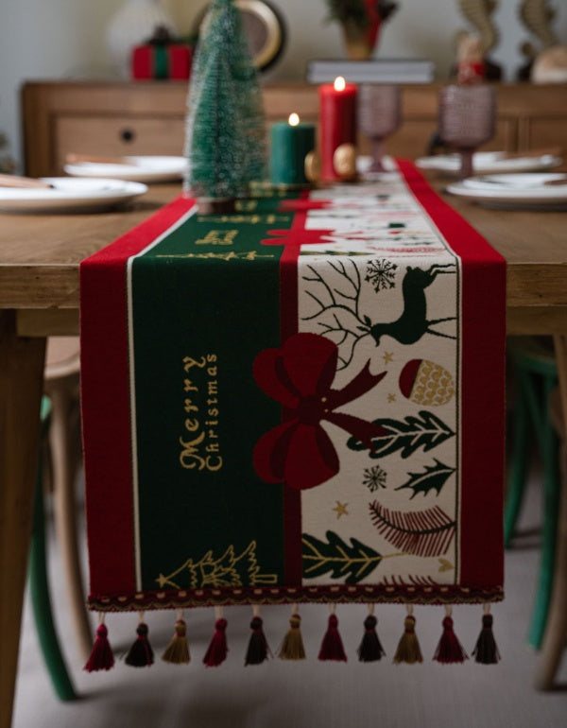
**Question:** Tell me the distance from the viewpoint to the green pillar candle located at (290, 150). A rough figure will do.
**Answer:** 202 cm

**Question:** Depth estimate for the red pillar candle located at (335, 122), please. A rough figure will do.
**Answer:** 214 cm

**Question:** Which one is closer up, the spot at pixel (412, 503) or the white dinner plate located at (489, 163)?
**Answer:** The spot at pixel (412, 503)

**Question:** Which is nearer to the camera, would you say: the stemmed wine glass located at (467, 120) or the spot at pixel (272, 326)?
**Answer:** The spot at pixel (272, 326)

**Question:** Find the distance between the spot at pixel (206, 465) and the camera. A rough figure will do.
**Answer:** 145 cm

